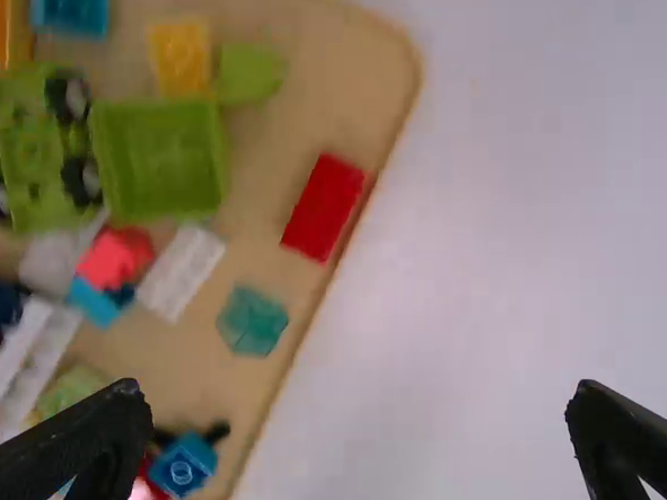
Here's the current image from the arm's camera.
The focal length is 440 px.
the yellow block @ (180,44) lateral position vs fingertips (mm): 98 to the left
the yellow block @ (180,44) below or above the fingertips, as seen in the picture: above
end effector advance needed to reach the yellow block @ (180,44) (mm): 200
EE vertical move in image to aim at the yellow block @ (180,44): up
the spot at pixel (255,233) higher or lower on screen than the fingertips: higher
